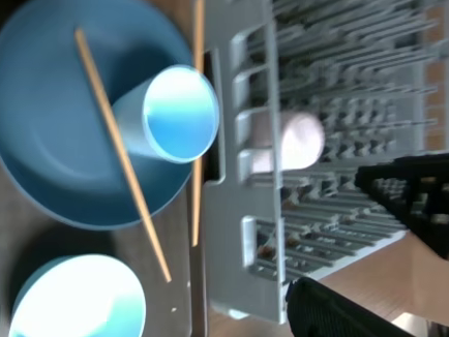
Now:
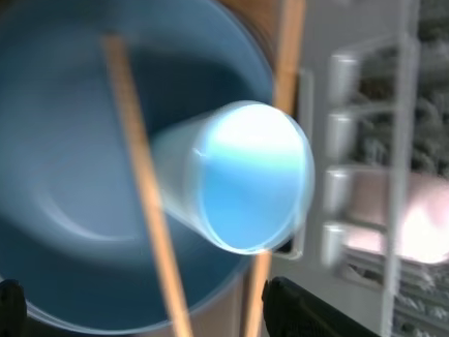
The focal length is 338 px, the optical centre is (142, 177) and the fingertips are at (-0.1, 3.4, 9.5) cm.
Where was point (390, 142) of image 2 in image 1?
[267, 87]
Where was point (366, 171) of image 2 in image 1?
[256, 111]
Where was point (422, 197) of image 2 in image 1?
[291, 124]
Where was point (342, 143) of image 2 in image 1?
[241, 96]
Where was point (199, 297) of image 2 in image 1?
[157, 207]
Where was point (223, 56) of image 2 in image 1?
[155, 40]
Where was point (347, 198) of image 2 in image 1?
[248, 133]
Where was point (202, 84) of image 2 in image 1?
[143, 62]
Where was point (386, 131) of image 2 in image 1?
[264, 82]
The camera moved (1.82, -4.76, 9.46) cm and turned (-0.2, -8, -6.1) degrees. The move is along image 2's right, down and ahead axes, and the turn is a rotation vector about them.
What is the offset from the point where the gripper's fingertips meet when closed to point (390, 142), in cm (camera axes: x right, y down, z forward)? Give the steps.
In image 1: (267, 87)
Lens distortion: small
With the camera's turn undone = (267, 87) rotated by (0.2, 8, 6.1) degrees = (334, 97)
Parallax in x = 334 − 390 = -56 px
Pixels from centre = 334 − 142 = 192 px
Depth = (focal length × move right − pixels from centre × move ahead) / parallax = (338 × 1.82 − 192 × 9.46) / (-56) = (615.16 − 1816.32) / (-56) = -1201.16 / (-56) = 21.4 cm
Right of the camera ≈ 16.0 cm
Down from the camera ≈ -2.3 cm
From the fingertips = (right, down, depth) − fingertips = (16.0, -2.3, 21.4) − (-0.1, 3.4, 9.5) = (16.1, -5.7, 11.9) cm
Is that point where the fingertips would close? no
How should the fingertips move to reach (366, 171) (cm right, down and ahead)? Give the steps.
In image 1: (256, 111)
Lens distortion: small
With the camera's turn undone = (256, 111) rotated by (0.2, 8, 6.1) degrees = (319, 122)
Parallax in y = 122 − 171 = -49 px
Pixels from centre = 122 − 177 = -55 px
Depth = (focal length × move down − pixels from centre × move ahead) / parallax = (338 × (-4.76) − (-55) × 9.46) / (-49) = (-1608.88 − (-520.3)) / (-49) = -1088.58 / (-49) = 22.2 cm
Right of the camera ≈ 15.0 cm
Down from the camera ≈ -0.4 cm
From the fingertips = (right, down, depth) − fingertips = (15.0, -0.4, 22.2) − (-0.1, 3.4, 9.5) = (15.1, -3.8, 12.7) cm
Is that point where the fingertips would close? no
